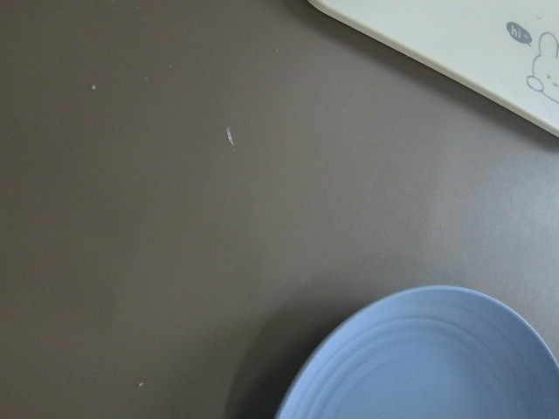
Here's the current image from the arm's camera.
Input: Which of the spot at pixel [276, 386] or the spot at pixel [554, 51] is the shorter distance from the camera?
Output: spot at pixel [276, 386]
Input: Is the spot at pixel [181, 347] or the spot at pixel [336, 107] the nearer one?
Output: spot at pixel [181, 347]
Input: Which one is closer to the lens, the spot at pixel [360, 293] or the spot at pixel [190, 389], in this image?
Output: spot at pixel [190, 389]
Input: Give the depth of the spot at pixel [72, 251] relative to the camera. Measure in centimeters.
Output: 20.5
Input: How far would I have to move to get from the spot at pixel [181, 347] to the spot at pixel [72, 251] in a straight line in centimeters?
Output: 7.5
